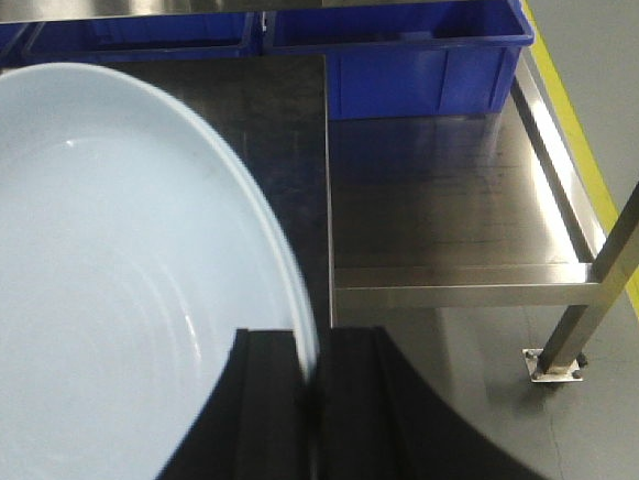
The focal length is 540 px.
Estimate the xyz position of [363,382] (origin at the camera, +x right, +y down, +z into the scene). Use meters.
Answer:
(0.008, 0.025, 0.100)

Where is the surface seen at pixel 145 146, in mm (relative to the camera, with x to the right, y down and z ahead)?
(-52, -28, 163)

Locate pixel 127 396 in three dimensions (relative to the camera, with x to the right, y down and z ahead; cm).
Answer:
(-5.6, 4.6, 16.3)

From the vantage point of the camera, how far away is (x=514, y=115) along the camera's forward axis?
3.577 feet

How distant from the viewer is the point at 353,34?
1169mm

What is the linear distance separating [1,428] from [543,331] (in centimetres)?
118.3

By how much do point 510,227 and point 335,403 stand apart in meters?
0.87

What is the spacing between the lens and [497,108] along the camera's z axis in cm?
110.0

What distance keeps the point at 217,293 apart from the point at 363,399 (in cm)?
7.1

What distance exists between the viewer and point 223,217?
152 mm

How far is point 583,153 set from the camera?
153.9 centimetres

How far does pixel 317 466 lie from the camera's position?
8.4cm

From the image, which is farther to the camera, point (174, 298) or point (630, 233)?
point (630, 233)

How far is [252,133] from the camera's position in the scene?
44.2 centimetres

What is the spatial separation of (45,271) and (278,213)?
217 millimetres

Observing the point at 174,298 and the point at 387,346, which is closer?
the point at 387,346

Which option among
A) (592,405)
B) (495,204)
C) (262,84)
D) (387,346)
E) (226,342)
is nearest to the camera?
(387,346)

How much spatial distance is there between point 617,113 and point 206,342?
1775 millimetres

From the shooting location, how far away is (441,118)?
3.608ft

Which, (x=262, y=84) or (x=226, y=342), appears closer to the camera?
(x=226, y=342)

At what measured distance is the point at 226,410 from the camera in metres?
0.09

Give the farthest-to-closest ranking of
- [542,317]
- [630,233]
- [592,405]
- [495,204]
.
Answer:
[542,317]
[592,405]
[495,204]
[630,233]

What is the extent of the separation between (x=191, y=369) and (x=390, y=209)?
80.9cm
